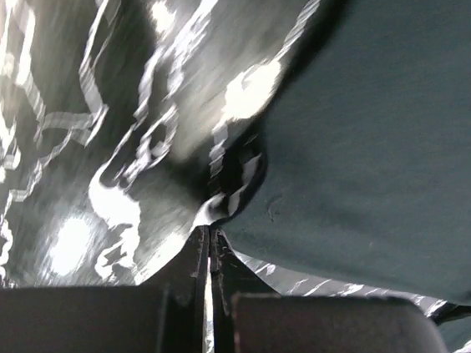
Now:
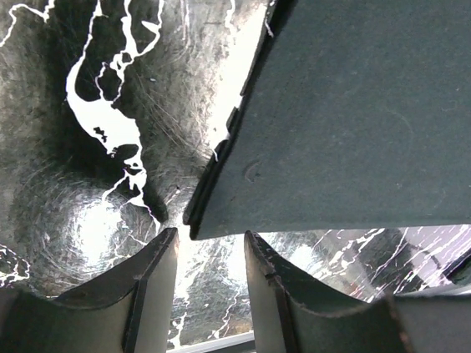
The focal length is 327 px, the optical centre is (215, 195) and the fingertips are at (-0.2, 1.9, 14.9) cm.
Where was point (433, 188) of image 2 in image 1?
[396, 251]
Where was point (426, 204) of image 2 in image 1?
[387, 264]
